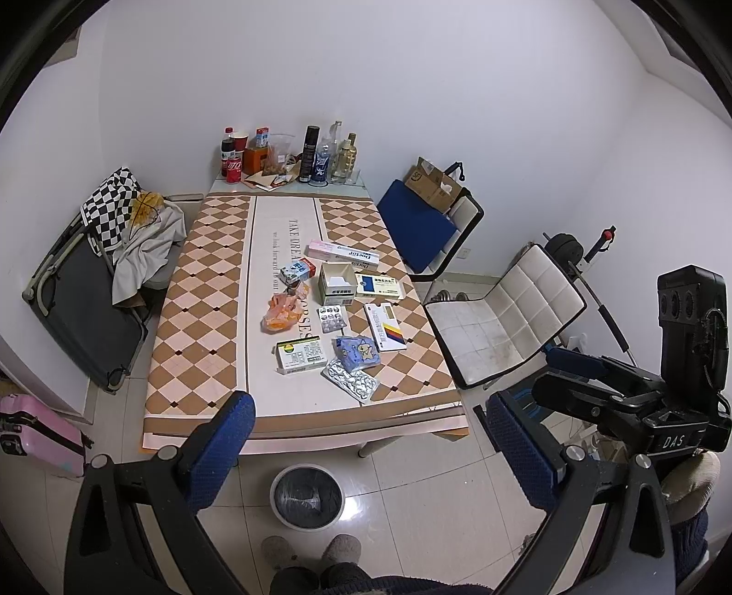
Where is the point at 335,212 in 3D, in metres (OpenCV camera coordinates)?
(-0.109, -0.313, 0.992)

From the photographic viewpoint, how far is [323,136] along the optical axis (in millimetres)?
1059

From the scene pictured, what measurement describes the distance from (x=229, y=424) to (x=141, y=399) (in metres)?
1.246

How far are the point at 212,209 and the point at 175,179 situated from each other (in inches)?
17.97

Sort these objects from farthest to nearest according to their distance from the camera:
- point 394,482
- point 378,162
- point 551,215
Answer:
point 551,215
point 378,162
point 394,482

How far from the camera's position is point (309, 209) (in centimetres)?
95.7

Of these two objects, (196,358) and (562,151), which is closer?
(196,358)

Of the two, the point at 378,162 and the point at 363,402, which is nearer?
the point at 363,402

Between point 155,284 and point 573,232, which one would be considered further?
point 573,232

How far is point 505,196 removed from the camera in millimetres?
1510

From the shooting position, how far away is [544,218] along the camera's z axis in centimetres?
171.6

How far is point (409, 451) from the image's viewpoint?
1.075 meters

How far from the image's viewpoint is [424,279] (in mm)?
1439

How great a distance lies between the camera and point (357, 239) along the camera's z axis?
0.911 meters

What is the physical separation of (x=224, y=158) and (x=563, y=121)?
1766 millimetres

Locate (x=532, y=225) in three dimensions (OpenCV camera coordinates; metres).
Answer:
(1.231, -0.540, 1.764)

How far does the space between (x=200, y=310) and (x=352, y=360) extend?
36.5 cm

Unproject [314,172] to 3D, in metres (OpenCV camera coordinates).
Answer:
(-0.211, -0.514, 1.065)

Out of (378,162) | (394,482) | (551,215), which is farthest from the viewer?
(551,215)

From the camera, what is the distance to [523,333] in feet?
3.877

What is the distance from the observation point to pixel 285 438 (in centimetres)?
45.0

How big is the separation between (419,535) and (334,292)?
1025 mm

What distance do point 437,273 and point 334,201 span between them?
65.5 cm
